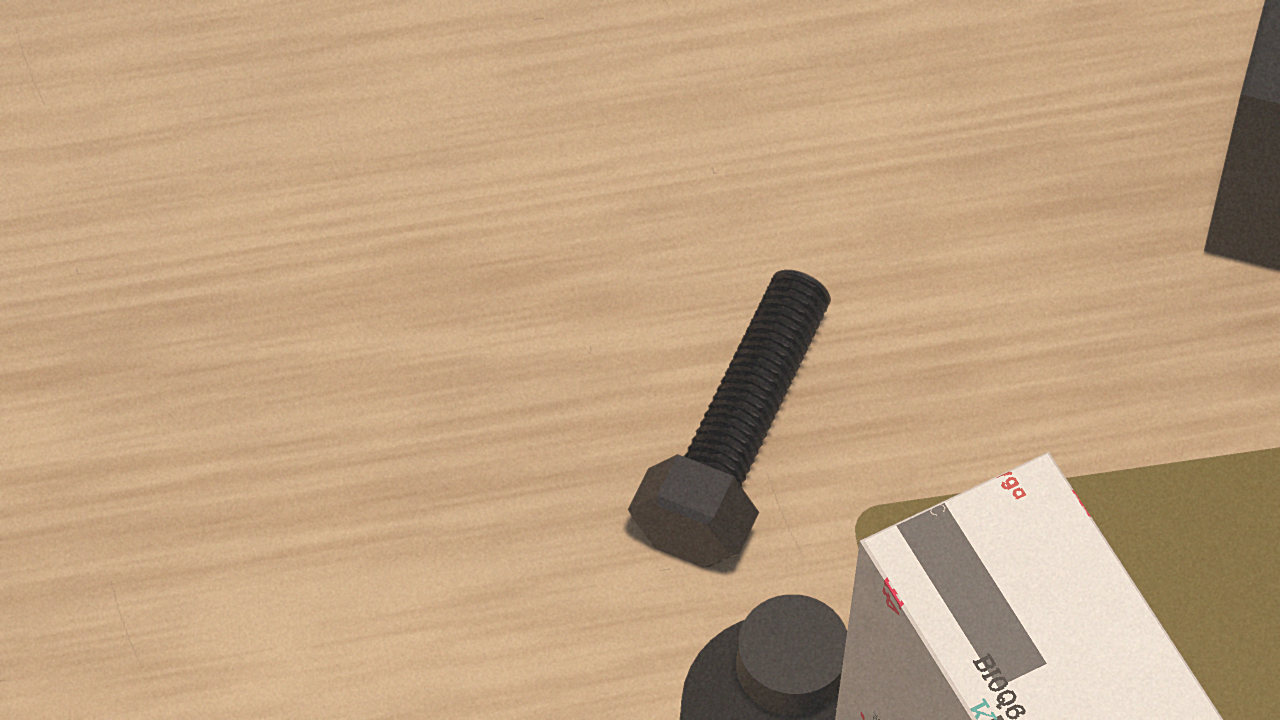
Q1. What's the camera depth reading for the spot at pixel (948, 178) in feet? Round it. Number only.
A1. 5

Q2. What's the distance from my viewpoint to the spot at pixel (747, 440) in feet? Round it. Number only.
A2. 5

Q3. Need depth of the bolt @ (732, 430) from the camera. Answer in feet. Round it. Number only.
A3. 5

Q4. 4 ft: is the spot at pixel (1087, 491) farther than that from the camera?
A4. yes

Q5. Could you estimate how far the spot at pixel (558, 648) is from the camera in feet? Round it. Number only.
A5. 5

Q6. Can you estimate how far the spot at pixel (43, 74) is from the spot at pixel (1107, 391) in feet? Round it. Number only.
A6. 1

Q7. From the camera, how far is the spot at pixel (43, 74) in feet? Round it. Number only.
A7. 5

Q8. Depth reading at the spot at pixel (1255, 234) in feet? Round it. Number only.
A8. 5

